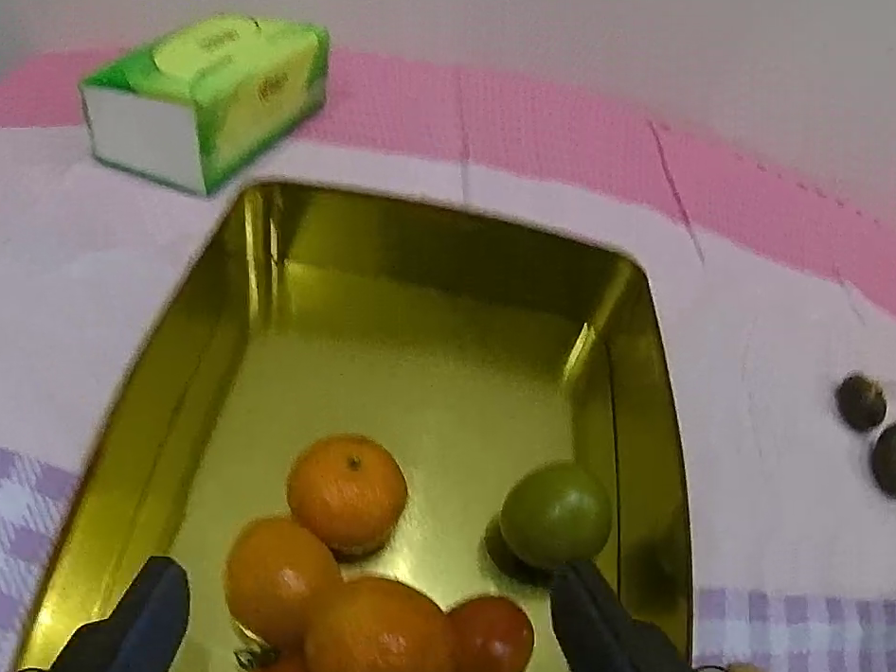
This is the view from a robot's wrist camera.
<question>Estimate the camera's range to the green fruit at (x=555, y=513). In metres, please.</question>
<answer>0.176 m.</answer>
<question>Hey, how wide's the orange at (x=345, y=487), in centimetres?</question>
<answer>3.6 cm.</answer>
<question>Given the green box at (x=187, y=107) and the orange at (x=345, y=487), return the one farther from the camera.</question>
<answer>The green box.</answer>
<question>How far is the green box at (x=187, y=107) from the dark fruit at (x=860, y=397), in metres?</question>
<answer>0.395 m.</answer>
